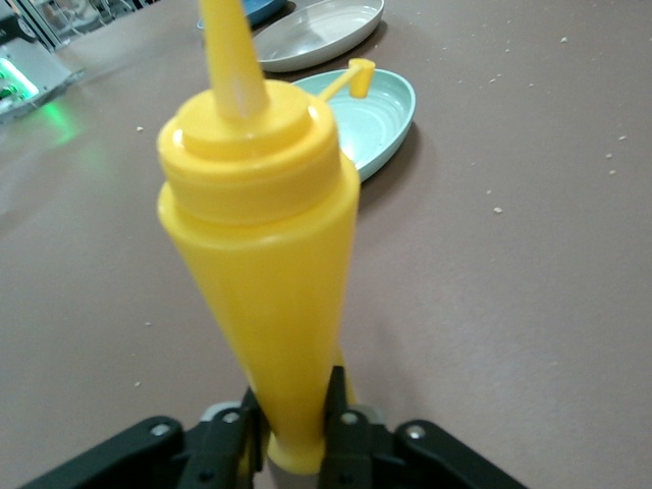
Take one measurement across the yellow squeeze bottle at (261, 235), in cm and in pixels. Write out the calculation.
True size: about 4.0 cm
Opposite edges: (162, 224), (350, 246)
Size in pixels = sqrt((350 - 162)^2 + (246 - 224)^2) = 189 px
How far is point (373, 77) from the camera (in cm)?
36.9
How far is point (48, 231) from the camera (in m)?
0.416
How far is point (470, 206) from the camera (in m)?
0.250
